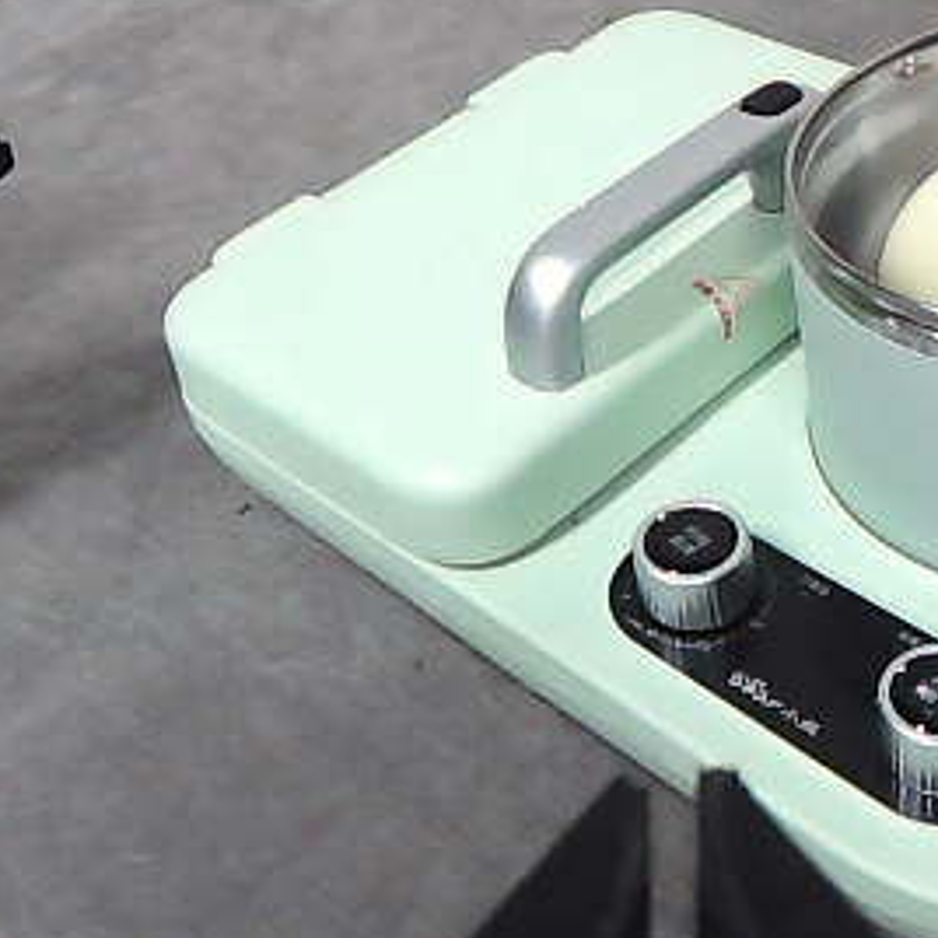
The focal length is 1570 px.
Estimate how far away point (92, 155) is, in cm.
77.5
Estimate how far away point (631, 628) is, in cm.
43.3
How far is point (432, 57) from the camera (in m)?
0.809
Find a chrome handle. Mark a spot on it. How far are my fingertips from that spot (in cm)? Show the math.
Where the fingertips would meet: at (677, 828), depth ≈ 12.3 cm
Chrome handle: at (743, 138), depth ≈ 48.4 cm
Forward = object depth - fingertip depth = 48.4 - 12.3 = 36.1 cm
Right of the fingertips ≈ 2.3 cm
Down from the fingertips ≈ -12.5 cm
Total distance = sqrt(forward^2 + right^2 + down^2) = sqrt(36.1^2 + 2.3^2 + (-12.5)^2) = 38.3 cm
